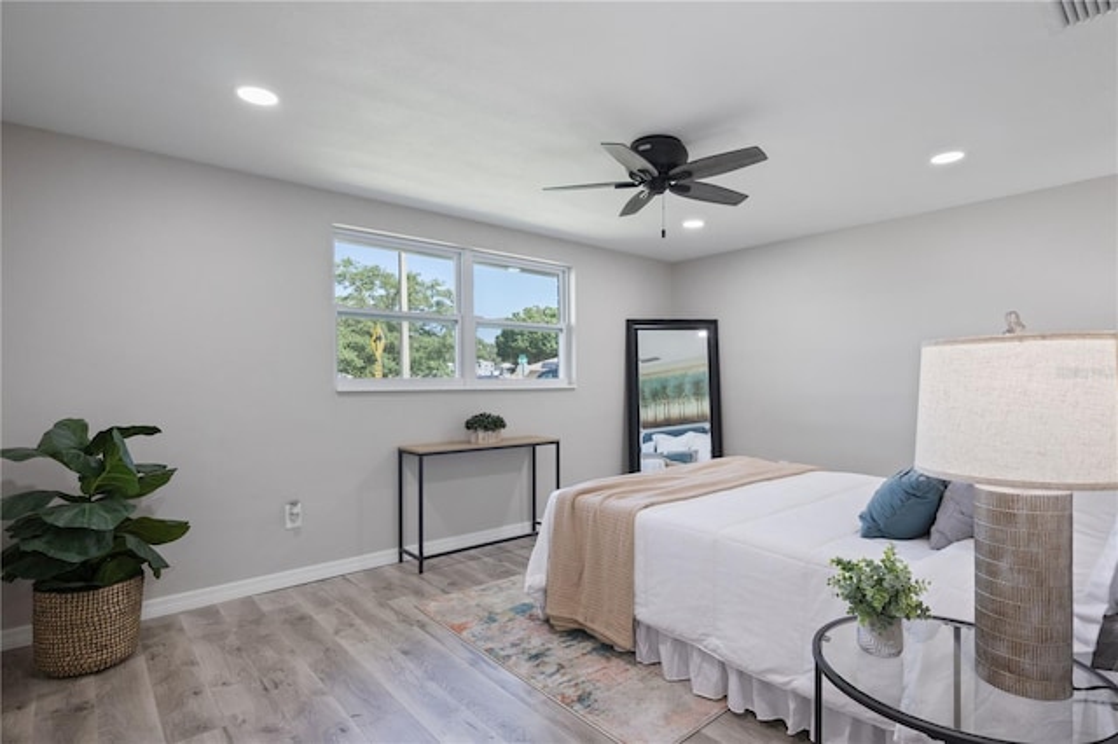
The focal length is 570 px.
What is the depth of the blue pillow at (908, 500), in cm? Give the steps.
Opposite edges: (858, 515), (937, 515)
Actual size ≈ 29.3 cm
Size in the image = 937 - 858 = 79 px
Depth = focal length * actual size / size in the image = 570 * 29.3 / 79 = 211.4 cm
